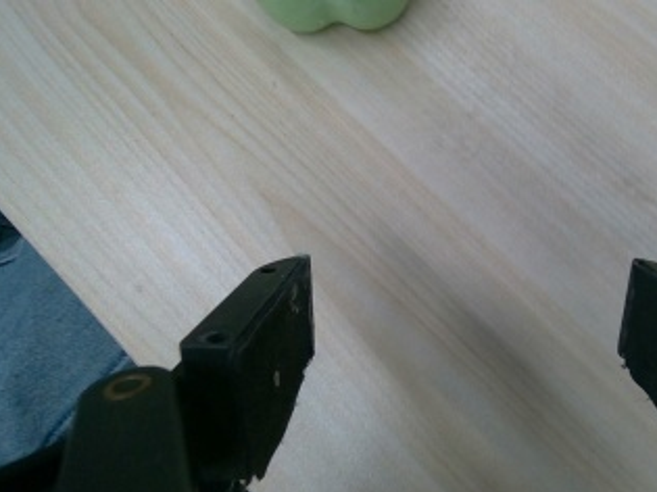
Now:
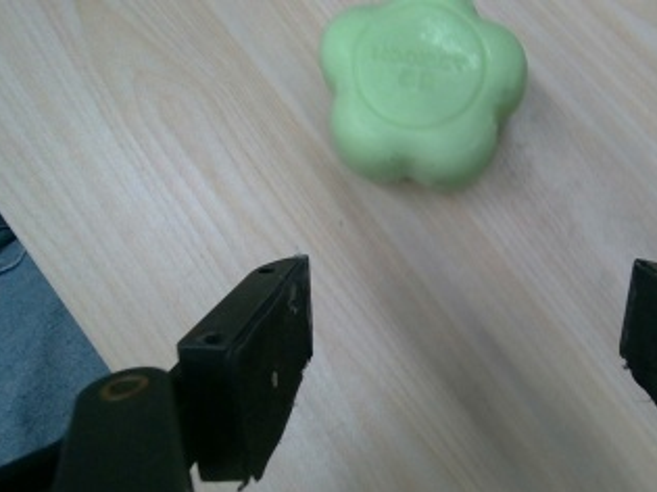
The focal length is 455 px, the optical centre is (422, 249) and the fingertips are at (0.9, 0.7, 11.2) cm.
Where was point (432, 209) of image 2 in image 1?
[367, 55]
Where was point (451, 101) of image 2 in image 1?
out of view
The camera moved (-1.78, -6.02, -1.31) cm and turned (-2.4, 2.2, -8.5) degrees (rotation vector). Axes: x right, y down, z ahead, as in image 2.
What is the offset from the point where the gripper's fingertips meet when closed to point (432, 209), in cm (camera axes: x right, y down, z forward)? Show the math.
In image 1: (367, 55)
Lens distortion: small
With the camera's turn undone = (367, 55) rotated by (2.4, -2.2, 8.5) degrees = (379, 24)
Shift in y = 24 - 209 = -185 px
Pixels from centre = 24 - 249 = -225 px
Depth = (focal length * move down - pixels from centre * move ahead) / shift = (455 * (-6.02) - (-225) * (-1.31)) / (-185) = (-2739.1 - 294.75) / (-185) = -3033.85 / (-185) = 16.4 cm
Right of the camera = (x - centre x) * depth / focal length = (432 - 422) * 16.4 / 455 = 0.4 cm
Down from the camera = (y - centre y) * depth / focal length = (209 - 249) * 16.4 / 455 = -1.4 cm
From the fingertips = (right, down, depth) - fingertips = (0.4, -1.4, 16.4) - (0.9, 0.7, 11.2) = (-0.5, -2.1, 5.2) cm
Between the fingers? no
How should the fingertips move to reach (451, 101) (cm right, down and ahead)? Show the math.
In image 1: out of view, so can't triangulate
Depth ≈ 12.8 cm
Right of the camera = (x - centre x) * depth / focal length = (451 - 422) * 12.8 / 455 = 0.8 cm
Down from the camera = (y - centre y) * depth / focal length = (101 - 249) * 12.8 / 455 = -4.2 cm
From the fingertips = (right, down, depth) - fingertips = (0.8, -4.2, 12.8) - (0.9, 0.7, 11.2) = (-0.1, -4.9, 1.6) cm
Between the fingers? no
